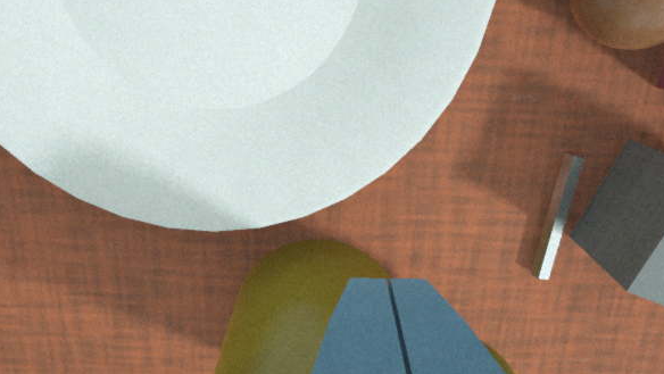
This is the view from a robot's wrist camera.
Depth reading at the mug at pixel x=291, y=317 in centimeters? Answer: approximately 17.4 centimeters
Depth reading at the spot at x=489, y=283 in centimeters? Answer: approximately 23.9 centimeters
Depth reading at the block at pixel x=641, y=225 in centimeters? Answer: approximately 19.2 centimeters
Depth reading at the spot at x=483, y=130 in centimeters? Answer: approximately 21.6 centimeters
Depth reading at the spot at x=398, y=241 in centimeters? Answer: approximately 23.2 centimeters
